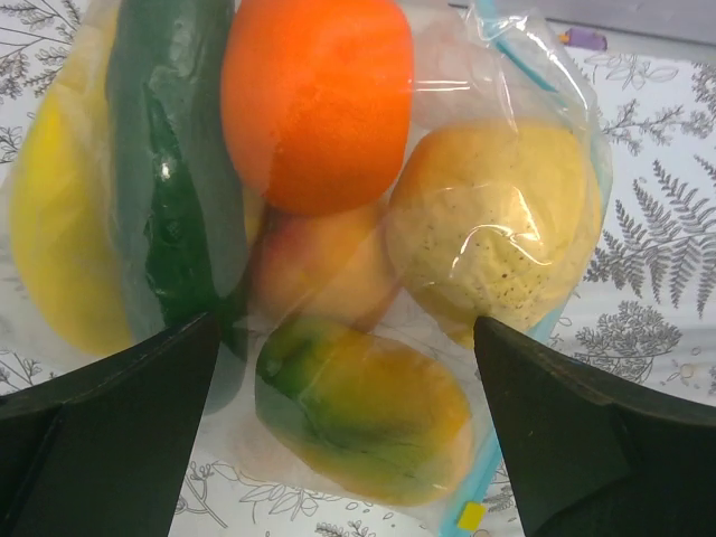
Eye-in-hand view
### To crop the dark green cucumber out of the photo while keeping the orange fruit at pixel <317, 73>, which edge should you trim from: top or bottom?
bottom

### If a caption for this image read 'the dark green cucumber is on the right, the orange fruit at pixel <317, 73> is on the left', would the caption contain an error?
yes

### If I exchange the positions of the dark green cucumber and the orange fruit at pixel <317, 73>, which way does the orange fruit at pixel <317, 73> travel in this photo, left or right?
left

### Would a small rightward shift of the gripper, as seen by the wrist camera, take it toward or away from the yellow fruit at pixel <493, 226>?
toward

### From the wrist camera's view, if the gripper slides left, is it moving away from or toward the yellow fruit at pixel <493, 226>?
away from

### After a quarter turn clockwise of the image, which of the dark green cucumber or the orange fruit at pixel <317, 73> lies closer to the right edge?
the orange fruit

